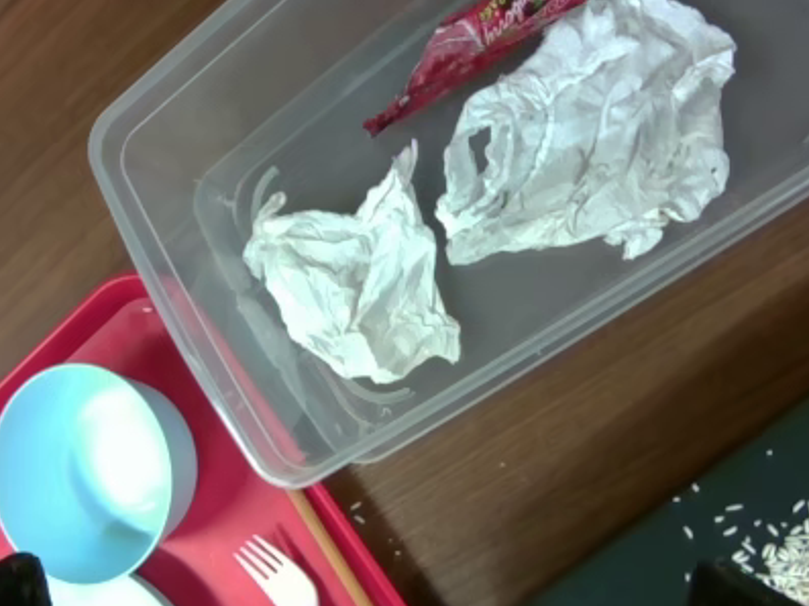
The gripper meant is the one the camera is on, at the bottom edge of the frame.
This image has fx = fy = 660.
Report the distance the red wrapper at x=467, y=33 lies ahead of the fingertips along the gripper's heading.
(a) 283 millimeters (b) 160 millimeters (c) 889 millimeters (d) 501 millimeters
(a) 283 millimeters
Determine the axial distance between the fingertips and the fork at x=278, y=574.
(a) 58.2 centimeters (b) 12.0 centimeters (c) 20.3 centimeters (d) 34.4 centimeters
(c) 20.3 centimeters
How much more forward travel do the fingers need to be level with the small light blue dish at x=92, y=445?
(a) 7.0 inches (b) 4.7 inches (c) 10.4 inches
(c) 10.4 inches
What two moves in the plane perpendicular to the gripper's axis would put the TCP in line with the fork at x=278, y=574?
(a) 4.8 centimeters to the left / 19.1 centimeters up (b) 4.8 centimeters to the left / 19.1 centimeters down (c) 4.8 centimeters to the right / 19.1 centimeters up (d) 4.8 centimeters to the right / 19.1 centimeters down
(b) 4.8 centimeters to the left / 19.1 centimeters down
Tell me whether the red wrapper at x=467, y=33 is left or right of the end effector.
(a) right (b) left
(a) right
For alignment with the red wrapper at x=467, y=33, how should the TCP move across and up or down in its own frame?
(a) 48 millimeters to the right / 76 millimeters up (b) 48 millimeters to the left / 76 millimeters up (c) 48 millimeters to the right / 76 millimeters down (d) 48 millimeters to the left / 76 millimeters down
(a) 48 millimeters to the right / 76 millimeters up
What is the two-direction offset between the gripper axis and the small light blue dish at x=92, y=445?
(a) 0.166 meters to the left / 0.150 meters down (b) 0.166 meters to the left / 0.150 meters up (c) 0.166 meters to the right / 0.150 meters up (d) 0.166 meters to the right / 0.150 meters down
(a) 0.166 meters to the left / 0.150 meters down
